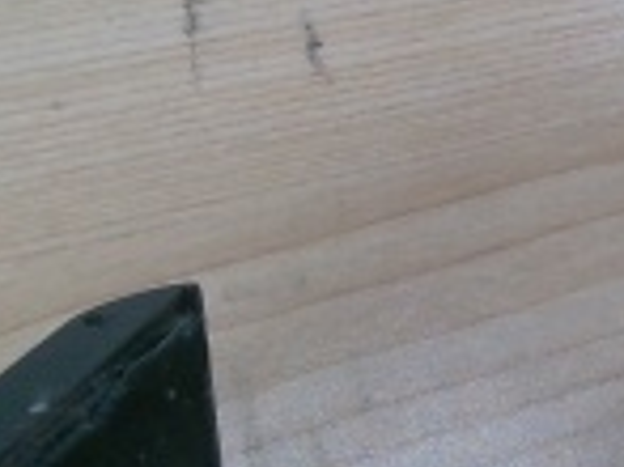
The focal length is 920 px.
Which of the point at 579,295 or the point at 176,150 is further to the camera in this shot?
the point at 176,150

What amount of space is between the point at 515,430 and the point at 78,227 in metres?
0.08

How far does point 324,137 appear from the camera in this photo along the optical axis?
0.16 m

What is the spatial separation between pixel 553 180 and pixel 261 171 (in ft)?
0.16

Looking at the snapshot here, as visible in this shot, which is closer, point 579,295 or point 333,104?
point 579,295

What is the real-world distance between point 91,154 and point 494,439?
0.09 m

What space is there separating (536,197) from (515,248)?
1.0cm

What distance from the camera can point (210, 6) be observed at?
7.27 inches

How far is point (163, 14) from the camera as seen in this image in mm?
185

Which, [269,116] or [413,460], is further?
[269,116]

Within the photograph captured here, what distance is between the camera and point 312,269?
14.7cm

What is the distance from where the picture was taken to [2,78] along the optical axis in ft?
0.60

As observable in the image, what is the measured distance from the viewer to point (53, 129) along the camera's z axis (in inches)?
6.82

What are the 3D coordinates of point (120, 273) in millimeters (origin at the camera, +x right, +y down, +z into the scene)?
(-28, 6, 153)

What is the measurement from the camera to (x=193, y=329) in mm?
92

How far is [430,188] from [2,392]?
0.09 meters

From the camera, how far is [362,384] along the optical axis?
135 millimetres

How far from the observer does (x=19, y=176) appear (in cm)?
16.8

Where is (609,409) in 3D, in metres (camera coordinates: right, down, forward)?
(0.042, 0.025, 0.125)

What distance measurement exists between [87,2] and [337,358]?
0.305ft

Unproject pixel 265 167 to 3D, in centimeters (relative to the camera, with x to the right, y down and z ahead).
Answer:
(-0.7, -1.1, 16.0)
